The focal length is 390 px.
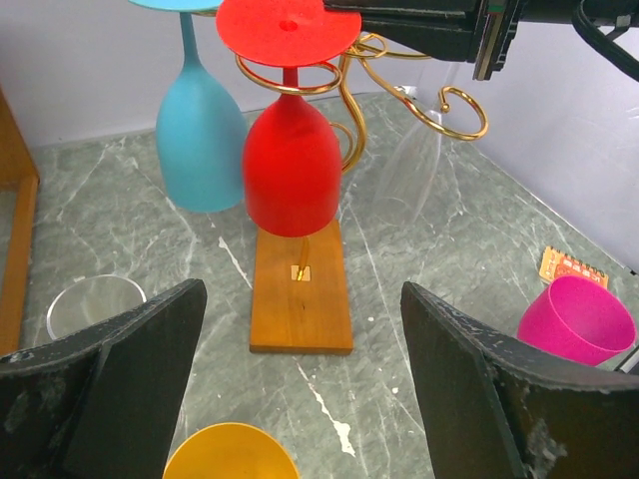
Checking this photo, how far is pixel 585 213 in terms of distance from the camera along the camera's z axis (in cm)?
75.6

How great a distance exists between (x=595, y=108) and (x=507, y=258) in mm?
327

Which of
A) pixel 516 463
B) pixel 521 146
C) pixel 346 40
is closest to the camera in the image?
pixel 516 463

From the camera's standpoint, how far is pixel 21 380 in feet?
0.191

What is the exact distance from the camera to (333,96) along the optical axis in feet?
2.894

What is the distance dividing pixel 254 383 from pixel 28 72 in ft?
1.761

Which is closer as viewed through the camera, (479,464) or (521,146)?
(479,464)

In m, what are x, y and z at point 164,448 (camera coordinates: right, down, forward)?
(-0.045, 0.060, 0.112)

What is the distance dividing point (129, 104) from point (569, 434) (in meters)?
0.749

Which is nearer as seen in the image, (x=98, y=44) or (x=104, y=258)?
(x=104, y=258)

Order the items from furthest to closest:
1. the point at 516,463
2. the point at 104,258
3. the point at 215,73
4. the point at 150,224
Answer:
the point at 215,73 → the point at 150,224 → the point at 104,258 → the point at 516,463

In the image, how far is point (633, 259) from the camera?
0.713 m

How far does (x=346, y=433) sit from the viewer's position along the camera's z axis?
411mm

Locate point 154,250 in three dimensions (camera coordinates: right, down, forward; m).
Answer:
(-0.218, 0.012, 0.517)

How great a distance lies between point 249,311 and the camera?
484 millimetres

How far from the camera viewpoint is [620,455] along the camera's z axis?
48mm

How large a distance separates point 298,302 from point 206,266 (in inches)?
5.29

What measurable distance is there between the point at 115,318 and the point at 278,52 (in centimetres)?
14.3

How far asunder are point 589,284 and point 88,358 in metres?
0.448

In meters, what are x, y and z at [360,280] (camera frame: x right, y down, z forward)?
(0.059, 0.054, 0.549)

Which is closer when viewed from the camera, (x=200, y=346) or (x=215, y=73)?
(x=200, y=346)

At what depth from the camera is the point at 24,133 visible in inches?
23.75

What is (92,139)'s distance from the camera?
25.12 inches
